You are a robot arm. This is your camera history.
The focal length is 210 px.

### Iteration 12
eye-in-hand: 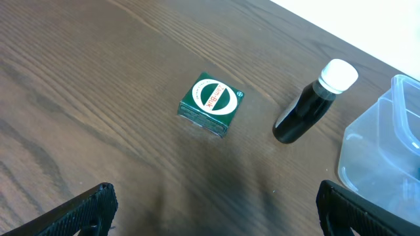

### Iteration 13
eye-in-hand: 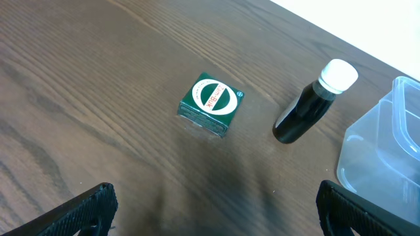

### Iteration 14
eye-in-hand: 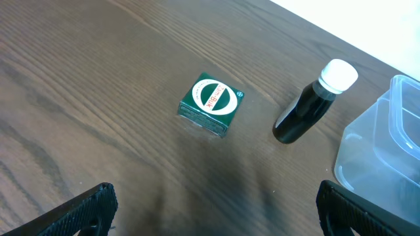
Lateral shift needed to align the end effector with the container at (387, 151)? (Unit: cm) 17.4 cm to the right
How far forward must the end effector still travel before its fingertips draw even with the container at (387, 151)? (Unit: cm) 10.2 cm
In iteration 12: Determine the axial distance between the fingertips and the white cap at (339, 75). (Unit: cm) 12.9 cm
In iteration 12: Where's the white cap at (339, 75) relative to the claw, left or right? Right
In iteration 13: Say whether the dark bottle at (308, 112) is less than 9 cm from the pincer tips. Nope
